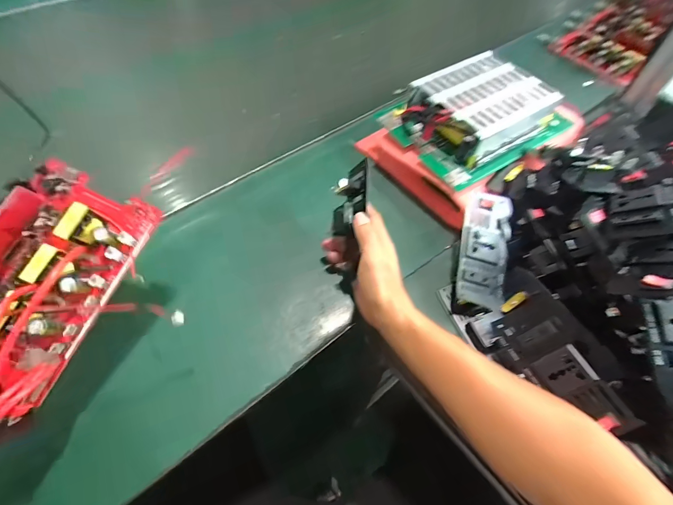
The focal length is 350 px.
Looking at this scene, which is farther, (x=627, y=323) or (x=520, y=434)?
(x=627, y=323)

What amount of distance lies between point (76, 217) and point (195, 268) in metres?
0.175

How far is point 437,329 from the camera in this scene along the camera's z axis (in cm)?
34.6

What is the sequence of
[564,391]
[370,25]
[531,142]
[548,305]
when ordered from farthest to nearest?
[370,25] > [531,142] > [548,305] > [564,391]

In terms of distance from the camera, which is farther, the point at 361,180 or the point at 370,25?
the point at 370,25

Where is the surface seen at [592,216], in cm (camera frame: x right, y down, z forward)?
(25.3, -3.5, 34.4)

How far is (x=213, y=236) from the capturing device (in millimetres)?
486

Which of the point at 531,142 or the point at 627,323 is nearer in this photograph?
the point at 627,323

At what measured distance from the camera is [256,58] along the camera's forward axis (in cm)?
81.8

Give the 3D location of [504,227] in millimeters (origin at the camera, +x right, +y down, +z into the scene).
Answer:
(207, -30, 429)

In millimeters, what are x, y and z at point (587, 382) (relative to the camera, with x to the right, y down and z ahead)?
(240, 124, 332)

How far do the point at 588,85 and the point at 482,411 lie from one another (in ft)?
2.270

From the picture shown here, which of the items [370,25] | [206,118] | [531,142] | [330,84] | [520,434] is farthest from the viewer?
[206,118]

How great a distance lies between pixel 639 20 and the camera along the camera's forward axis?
2.572 ft

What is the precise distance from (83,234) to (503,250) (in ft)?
1.452

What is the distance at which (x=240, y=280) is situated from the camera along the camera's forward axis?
1.595 ft

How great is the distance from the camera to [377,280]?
0.353 m

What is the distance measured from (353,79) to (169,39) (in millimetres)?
455

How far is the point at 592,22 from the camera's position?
769 mm

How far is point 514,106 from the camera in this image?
18.36 inches

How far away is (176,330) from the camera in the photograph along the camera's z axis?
1.465ft

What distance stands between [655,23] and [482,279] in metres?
0.797

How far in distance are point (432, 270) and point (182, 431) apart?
373mm
